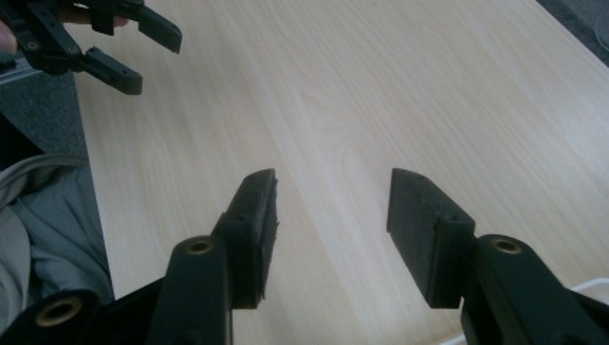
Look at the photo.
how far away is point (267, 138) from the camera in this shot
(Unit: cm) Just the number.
34.0
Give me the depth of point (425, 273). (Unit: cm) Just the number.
7.6
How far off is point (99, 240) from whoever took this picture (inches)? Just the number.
13.8
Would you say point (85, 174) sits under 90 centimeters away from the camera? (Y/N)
Y
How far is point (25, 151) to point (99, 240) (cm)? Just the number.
22.8
